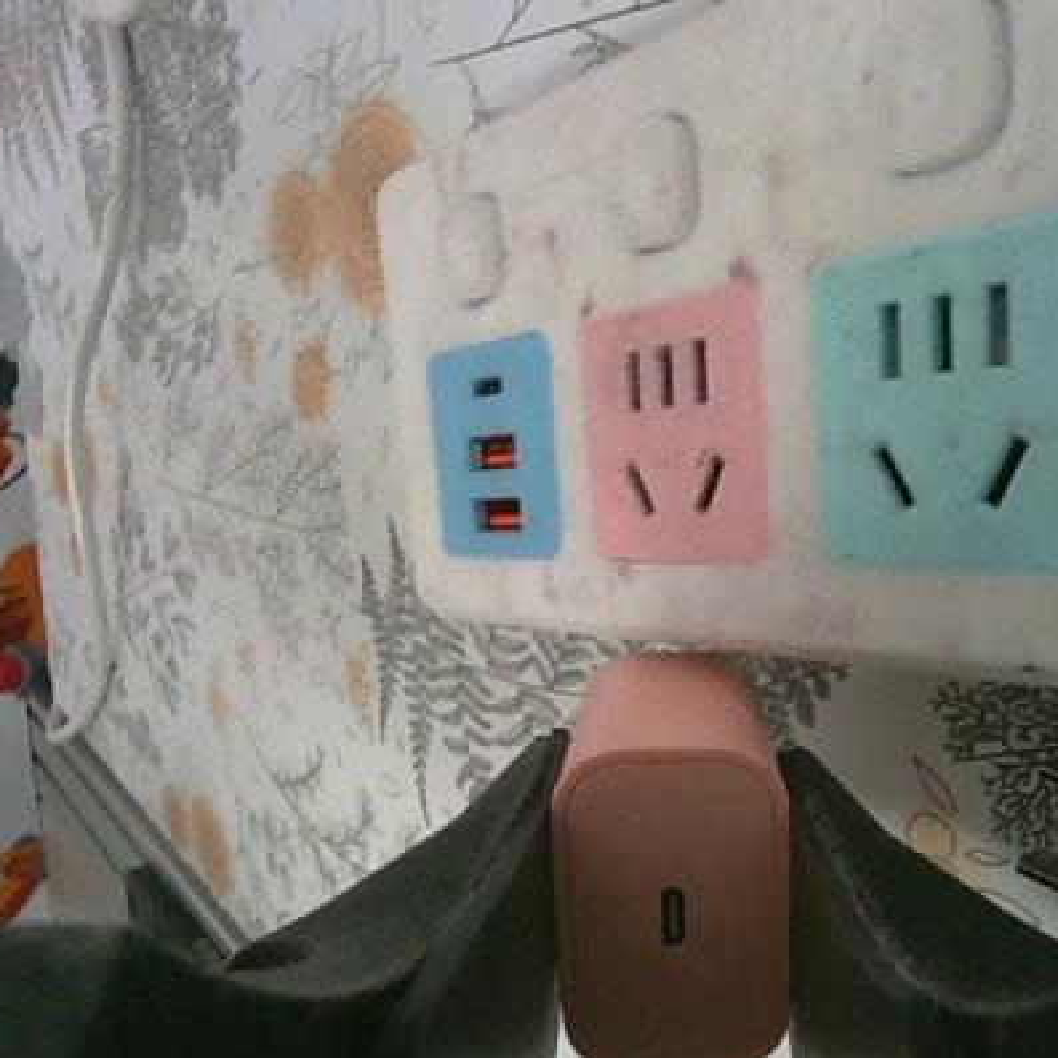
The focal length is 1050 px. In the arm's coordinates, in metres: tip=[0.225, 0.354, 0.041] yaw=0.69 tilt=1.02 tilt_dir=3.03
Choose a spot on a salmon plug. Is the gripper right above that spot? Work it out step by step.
Salmon plug: at (672, 907)
Going straight down, the gripper lands at: (808, 732)
Offset right in the picture ≈ 0.024 m (as if seen from straight overhead; perspective puts the point's pixel left of the landing spot)
Offset up in the picture ≈ -0.006 m
Picture right, in the arm's axes = (cos(yaw), sin(yaw)) = (cos(0.69), sin(0.69)) = (0.771, 0.637)
Picture up, in the arm's axes = (-sin(yaw), cos(yaw)) = (-0.637, 0.771)
Move = offset right · picture right + offset up · picture up = 0.024 · (0.771, 0.637) + (-0.006) · (-0.637, 0.771) = (0.022, 0.011) m
Goal = tip + move = (0.225, 0.354) + (0.022, 0.011) = (0.247, 0.365) m
Length of the move = √(0.022² + 0.011²) = 0.025 m
Lined up (within 0.02 m)? 0.025 ≥ 0.02, so no
